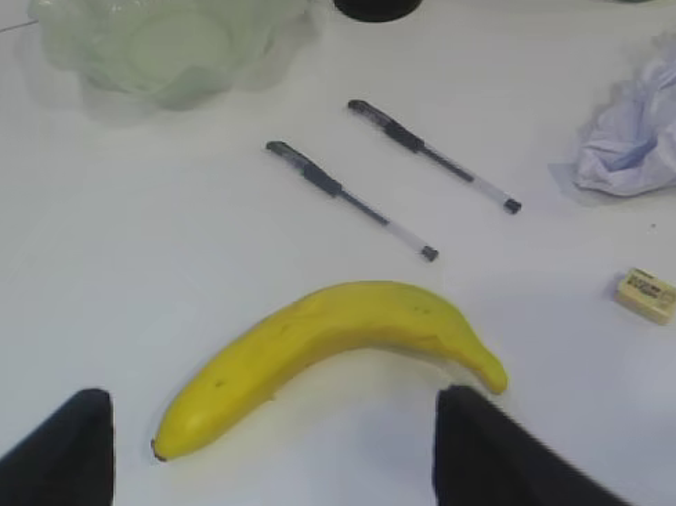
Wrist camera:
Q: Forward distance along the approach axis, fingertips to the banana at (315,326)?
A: 242 millimeters
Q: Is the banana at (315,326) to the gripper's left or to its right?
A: right
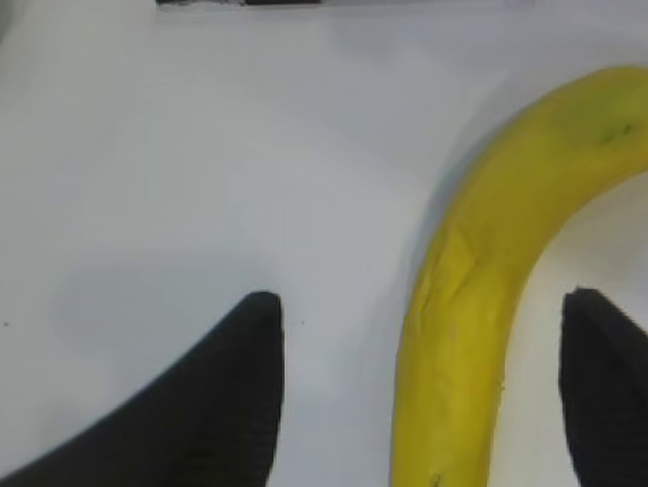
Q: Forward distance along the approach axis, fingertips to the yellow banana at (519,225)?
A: 86 millimeters
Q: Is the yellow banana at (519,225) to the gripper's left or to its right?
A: right
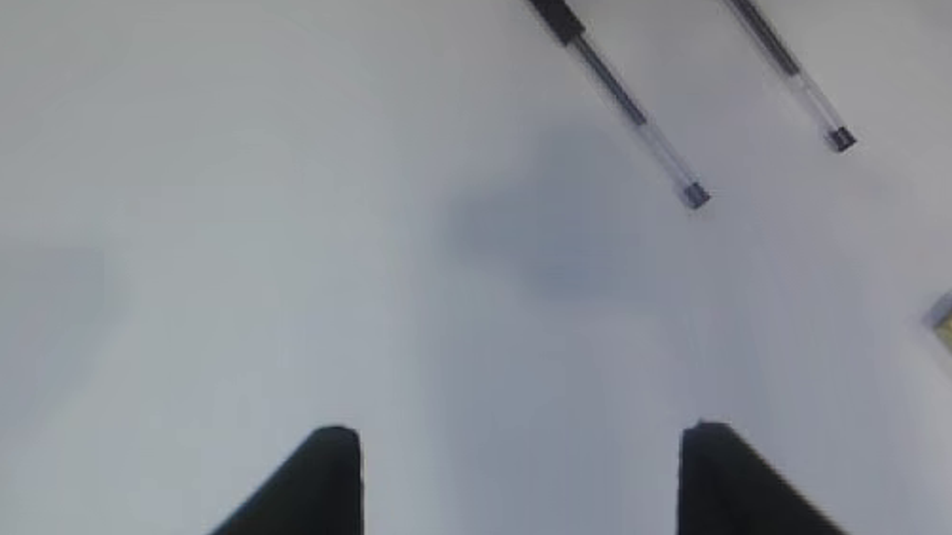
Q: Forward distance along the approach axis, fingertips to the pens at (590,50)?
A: 274 millimeters
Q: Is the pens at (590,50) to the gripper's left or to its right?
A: right
